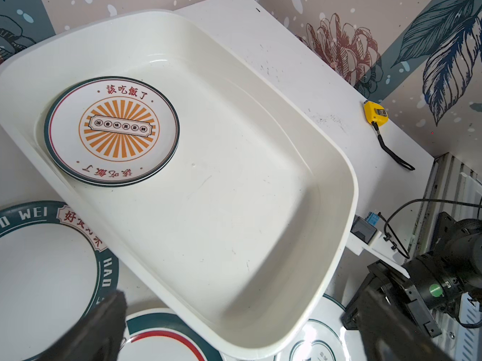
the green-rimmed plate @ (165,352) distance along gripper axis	10 cm
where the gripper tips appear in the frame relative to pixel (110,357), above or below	above
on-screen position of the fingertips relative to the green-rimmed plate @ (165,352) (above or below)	above
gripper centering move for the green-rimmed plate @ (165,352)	9 cm to the left / 22 cm down
